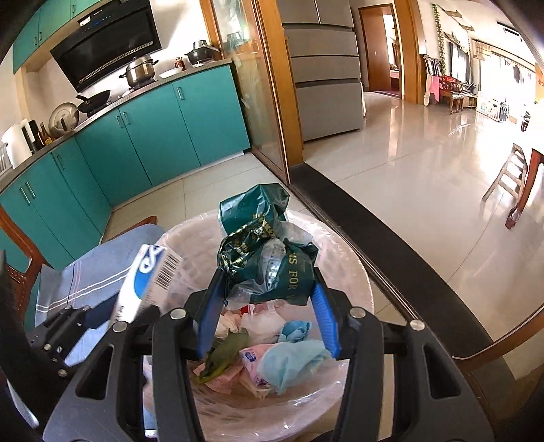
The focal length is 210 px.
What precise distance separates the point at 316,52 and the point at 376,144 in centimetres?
86.1

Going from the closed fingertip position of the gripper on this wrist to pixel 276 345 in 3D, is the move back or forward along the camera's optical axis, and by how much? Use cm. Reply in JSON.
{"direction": "forward", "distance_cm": 8.8}

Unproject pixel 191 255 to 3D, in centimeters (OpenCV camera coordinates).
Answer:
(-11.5, 5.1, 28.9)

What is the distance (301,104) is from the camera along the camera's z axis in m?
1.346

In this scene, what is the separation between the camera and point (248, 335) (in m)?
0.271

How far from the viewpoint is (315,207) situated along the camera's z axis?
39.16 inches

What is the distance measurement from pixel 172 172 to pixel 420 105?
12.542 ft

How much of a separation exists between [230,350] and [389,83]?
529.1 centimetres

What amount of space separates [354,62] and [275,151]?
1.131 meters

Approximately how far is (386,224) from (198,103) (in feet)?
4.555

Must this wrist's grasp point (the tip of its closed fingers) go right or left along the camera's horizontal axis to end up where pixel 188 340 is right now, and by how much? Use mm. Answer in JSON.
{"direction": "left", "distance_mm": 31}

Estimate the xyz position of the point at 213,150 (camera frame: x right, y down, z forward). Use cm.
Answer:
(-43.4, -53.9, 150.3)

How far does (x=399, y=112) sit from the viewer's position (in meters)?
2.144

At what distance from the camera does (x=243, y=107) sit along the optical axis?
4.622ft

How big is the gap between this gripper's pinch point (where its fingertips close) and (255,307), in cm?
20.2

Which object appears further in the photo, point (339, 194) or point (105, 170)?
point (105, 170)

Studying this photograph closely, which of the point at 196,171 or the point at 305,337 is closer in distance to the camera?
the point at 305,337

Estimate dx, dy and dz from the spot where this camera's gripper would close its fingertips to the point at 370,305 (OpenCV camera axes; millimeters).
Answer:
(85, 36, 25)

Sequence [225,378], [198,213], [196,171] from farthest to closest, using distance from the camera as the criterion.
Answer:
[196,171] > [198,213] > [225,378]

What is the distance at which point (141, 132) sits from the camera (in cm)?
118.5

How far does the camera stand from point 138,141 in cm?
121.2

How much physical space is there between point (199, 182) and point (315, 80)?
1.142 metres

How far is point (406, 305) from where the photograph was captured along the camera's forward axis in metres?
0.538

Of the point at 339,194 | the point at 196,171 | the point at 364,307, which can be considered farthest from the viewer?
the point at 196,171

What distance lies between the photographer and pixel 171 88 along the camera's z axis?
43.47 inches

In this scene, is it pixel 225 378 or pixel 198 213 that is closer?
pixel 225 378

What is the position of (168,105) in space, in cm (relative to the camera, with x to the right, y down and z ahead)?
(-70.2, -79.7, 116.5)
